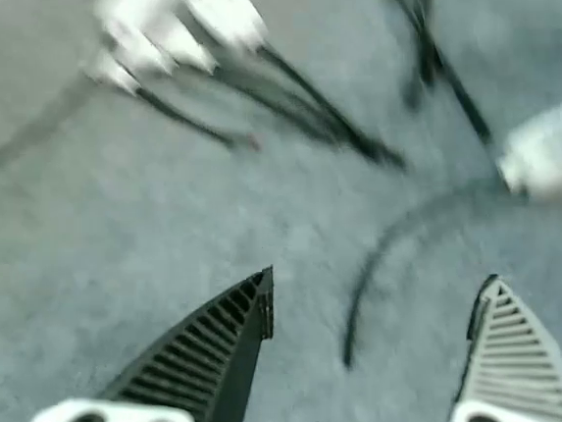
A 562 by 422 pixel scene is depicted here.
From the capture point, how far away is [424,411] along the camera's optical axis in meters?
0.195

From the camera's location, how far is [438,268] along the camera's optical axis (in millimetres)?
204

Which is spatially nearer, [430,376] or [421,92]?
[430,376]

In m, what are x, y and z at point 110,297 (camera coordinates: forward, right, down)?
(0.253, -0.096, 0.049)

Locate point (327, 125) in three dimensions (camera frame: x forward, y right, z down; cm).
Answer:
(23.6, 2.5, -4.6)

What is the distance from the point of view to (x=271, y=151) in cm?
24.3

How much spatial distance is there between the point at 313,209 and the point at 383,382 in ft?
0.292

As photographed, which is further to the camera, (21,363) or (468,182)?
(21,363)

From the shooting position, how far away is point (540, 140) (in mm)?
203

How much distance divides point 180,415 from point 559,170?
0.195 meters

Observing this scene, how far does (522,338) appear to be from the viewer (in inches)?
3.68

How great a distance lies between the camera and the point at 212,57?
270 millimetres

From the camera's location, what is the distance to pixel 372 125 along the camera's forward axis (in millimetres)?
229

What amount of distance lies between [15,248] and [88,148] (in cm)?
7.7

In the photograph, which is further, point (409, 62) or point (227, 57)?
point (227, 57)

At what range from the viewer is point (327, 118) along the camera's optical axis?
0.237 meters

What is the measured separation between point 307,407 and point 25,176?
0.226 m
